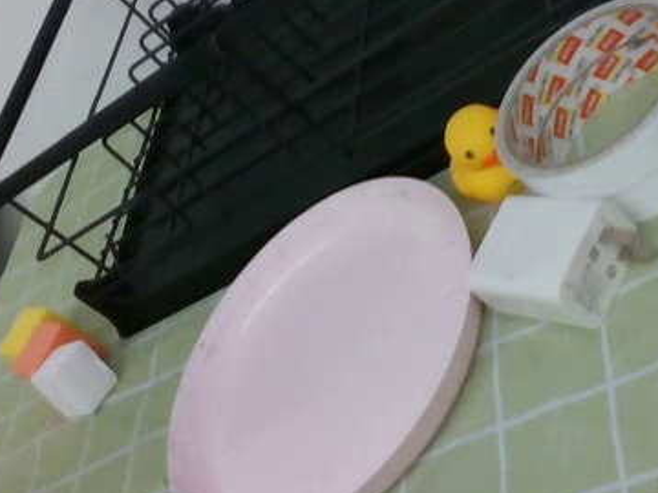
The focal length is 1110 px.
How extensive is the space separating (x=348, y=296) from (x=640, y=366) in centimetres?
16.4

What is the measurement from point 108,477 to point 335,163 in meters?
0.196

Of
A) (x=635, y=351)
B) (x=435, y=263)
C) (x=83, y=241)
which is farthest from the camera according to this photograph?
(x=83, y=241)

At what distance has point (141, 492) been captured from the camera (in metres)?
0.543

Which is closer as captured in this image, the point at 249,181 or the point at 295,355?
the point at 295,355

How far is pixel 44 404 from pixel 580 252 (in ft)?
1.241

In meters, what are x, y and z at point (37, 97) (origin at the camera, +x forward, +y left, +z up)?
(0.912, 0.239, 0.122)

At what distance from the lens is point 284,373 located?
1.690 feet

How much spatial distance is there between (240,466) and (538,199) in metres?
0.184

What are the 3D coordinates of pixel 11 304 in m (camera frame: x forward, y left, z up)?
(0.812, 0.230, -0.041)

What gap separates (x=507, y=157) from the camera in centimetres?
44.6

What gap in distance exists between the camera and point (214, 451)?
20.48 inches

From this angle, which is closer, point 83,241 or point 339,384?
point 339,384

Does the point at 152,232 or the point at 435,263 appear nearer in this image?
the point at 435,263

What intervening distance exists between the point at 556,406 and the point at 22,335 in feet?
1.337

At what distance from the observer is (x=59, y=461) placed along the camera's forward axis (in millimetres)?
609

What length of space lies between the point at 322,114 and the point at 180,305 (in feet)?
0.458

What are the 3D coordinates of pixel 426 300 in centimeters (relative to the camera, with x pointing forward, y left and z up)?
(47.5, -4.2, -2.3)

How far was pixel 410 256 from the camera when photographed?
0.497m

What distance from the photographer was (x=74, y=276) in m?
0.762

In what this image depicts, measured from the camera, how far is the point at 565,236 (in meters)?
0.401

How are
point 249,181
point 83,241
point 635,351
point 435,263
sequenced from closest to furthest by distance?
point 635,351 < point 435,263 < point 249,181 < point 83,241

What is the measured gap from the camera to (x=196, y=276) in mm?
614
